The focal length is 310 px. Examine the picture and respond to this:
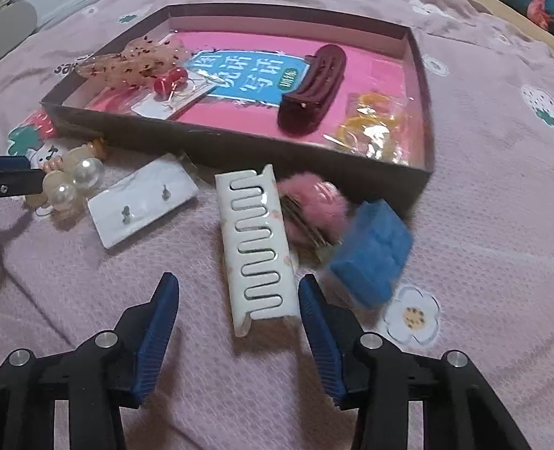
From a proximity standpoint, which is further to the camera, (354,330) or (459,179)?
(459,179)

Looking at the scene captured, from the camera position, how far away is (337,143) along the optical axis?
20.1cm

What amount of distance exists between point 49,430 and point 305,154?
0.158 meters

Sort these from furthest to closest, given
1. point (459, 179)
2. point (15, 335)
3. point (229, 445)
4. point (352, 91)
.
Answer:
point (352, 91) → point (459, 179) → point (15, 335) → point (229, 445)

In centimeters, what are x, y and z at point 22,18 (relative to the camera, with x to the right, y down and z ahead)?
(-97.0, -80.9, 65.6)

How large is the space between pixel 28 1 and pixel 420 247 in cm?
152.8

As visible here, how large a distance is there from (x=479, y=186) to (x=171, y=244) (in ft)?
0.676

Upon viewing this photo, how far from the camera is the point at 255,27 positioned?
1.000 feet

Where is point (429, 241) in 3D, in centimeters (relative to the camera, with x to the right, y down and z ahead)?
(8.9, 1.1, 16.1)

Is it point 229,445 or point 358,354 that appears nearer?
point 358,354

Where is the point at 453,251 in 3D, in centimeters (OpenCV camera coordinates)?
(10.3, 1.7, 15.5)

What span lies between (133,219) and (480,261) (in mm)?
203

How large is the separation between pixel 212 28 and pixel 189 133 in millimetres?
243

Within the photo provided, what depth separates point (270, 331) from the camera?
136mm

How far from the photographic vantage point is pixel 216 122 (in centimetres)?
21.7

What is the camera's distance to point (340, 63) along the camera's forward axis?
237mm

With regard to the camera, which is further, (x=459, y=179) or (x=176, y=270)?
(x=459, y=179)

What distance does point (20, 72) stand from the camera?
1.003ft

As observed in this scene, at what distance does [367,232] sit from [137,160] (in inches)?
6.28

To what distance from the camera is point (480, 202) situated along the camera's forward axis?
0.173 meters

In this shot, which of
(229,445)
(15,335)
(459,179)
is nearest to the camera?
(229,445)

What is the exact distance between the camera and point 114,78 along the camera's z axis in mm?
217

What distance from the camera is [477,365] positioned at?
11.7 centimetres
